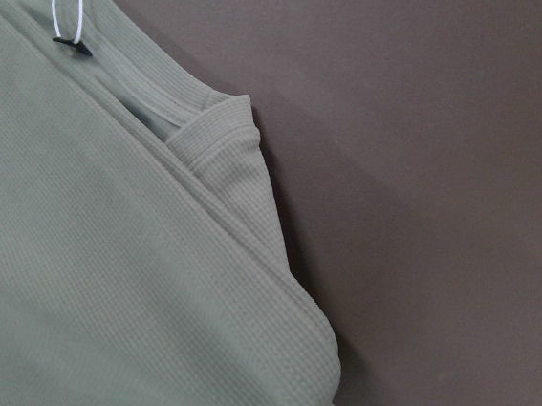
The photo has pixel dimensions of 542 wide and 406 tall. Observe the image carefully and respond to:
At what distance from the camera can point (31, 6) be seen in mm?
235

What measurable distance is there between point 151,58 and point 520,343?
21.7 cm

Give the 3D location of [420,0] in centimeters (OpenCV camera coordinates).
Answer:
(6.6, -9.0, 19.8)

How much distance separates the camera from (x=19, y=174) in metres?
0.229

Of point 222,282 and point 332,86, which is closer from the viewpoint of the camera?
point 222,282

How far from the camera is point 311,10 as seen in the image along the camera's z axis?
207 millimetres

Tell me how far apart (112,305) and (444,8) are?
7.75 inches

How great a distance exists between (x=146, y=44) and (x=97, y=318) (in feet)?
0.441

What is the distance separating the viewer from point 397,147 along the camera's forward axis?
201 millimetres

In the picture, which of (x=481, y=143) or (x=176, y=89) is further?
(x=176, y=89)

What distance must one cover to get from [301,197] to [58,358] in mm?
140

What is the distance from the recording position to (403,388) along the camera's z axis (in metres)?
0.202

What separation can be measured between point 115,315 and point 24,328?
5.9 centimetres

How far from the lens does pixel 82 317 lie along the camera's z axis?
0.655 feet

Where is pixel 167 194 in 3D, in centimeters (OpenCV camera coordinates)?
(-4.5, -0.4, 19.4)

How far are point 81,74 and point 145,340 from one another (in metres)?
0.137

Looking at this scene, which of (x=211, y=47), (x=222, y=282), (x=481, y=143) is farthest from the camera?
(x=211, y=47)

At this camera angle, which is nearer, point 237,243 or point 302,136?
point 237,243

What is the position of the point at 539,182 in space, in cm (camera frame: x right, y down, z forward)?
(11.5, -0.9, 19.0)

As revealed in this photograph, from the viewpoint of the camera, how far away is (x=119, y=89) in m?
0.224

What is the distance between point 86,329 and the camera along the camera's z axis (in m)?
0.199

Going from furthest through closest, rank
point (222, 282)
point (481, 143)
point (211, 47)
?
point (211, 47)
point (481, 143)
point (222, 282)

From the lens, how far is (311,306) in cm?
16.1
